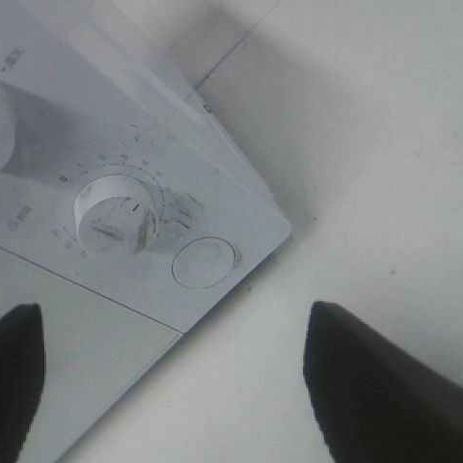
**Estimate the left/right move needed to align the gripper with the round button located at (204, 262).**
It's 0.8in to the right.

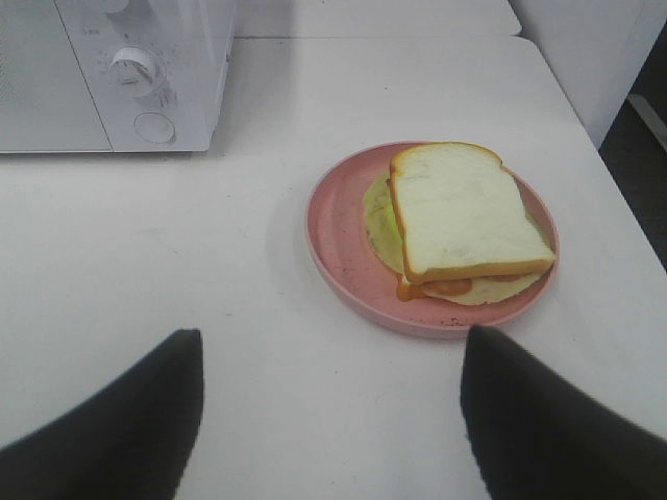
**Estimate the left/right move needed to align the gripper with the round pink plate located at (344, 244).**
It's 0.7in to the right.

